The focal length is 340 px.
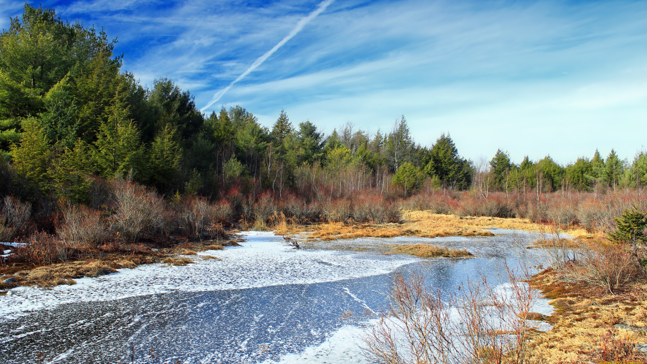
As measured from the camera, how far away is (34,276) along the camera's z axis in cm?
797

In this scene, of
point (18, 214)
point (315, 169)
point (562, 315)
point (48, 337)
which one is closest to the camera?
point (48, 337)

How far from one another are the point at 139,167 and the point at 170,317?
1705cm

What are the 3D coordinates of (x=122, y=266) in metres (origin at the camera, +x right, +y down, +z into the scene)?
(-5.70, 2.39, 9.67)

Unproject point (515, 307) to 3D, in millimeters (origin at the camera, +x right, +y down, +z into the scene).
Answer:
(3429, 2246, 6099)

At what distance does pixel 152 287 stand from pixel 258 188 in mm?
22998

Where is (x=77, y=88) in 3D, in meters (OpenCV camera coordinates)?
(-15.87, -6.00, 22.03)

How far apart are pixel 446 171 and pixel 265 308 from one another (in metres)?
56.0

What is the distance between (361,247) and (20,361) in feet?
40.1

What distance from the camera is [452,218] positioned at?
29.9 meters

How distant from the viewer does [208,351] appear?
15.9 feet

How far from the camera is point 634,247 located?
24.9 feet

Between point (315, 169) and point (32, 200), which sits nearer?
point (32, 200)

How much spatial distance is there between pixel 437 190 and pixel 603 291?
43.7 m

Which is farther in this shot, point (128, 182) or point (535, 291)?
point (128, 182)

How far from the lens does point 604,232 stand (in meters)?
10.00

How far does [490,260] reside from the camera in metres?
12.2

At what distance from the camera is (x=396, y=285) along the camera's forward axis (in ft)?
14.8

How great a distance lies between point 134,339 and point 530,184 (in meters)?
58.8

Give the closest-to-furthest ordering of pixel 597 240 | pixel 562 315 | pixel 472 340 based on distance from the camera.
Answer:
1. pixel 472 340
2. pixel 562 315
3. pixel 597 240

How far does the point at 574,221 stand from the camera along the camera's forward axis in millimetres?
23934

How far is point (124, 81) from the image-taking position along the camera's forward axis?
2585 cm
